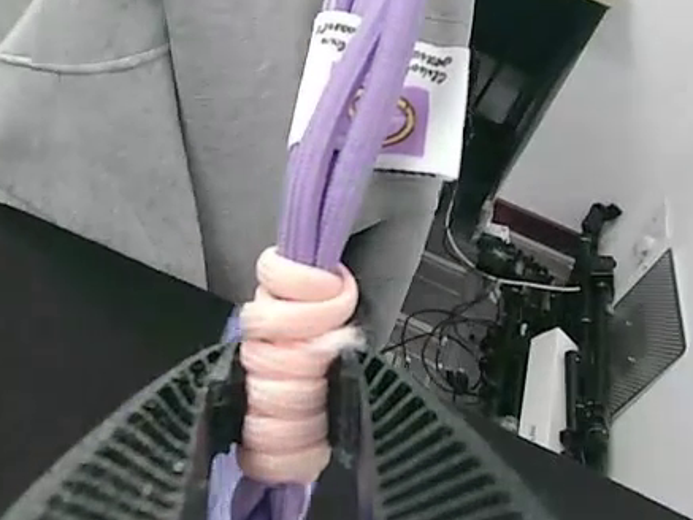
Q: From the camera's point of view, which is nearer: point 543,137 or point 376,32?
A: point 376,32
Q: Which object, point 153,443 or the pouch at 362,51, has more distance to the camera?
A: pouch at 362,51
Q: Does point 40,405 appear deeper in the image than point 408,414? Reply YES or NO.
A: YES.
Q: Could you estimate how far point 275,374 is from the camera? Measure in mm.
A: 125
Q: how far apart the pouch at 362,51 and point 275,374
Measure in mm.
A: 59
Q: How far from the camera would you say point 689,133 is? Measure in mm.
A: 1145
